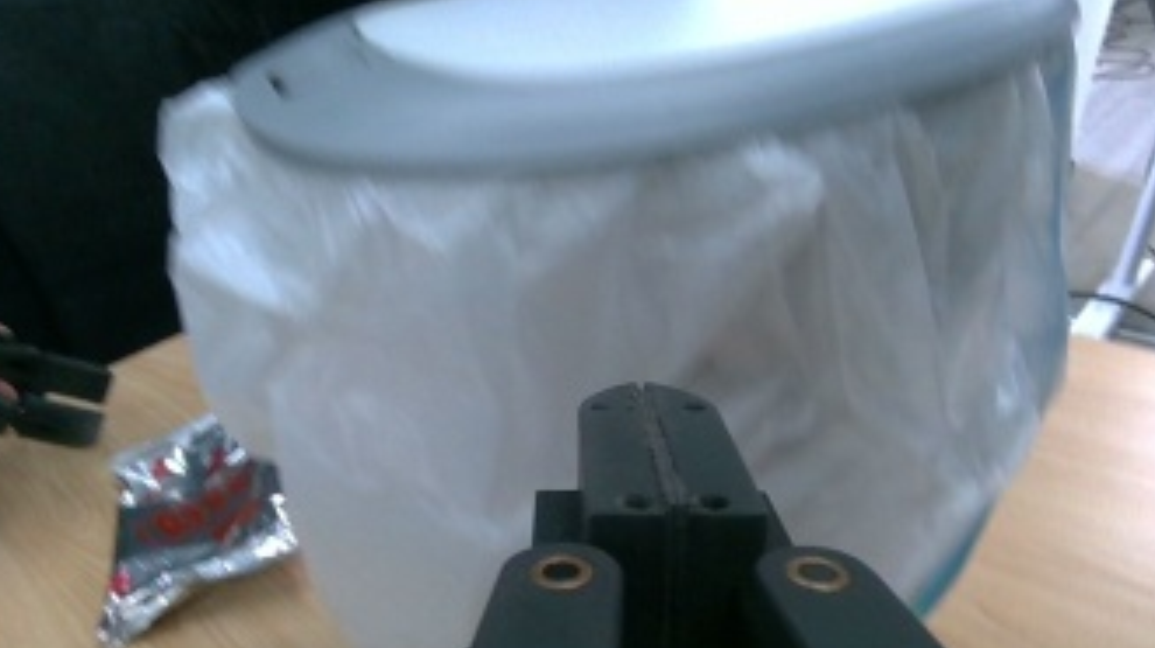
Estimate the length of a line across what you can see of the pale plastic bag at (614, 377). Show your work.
Actual size ≈ 22.2 cm
Endpoints: (205, 385), (1059, 370)
Size in the image = √((1059 - 205)² + (385 - 370)²) = 854 px
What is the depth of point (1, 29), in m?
1.040
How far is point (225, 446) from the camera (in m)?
0.463
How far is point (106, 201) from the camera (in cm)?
120.5
